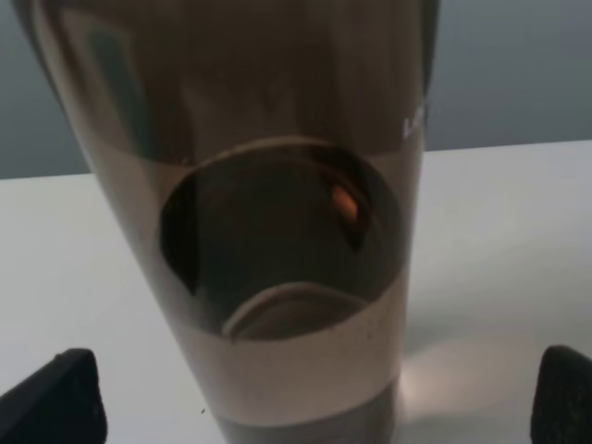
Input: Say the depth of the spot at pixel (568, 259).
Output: 10.3 in.
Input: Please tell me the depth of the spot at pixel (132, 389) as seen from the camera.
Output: 9.0 in.
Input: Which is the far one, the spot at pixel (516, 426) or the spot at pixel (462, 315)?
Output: The spot at pixel (462, 315).
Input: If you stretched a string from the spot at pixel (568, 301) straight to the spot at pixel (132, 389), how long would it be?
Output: 7.4 in.
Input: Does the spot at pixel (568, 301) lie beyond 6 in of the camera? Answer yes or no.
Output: Yes.
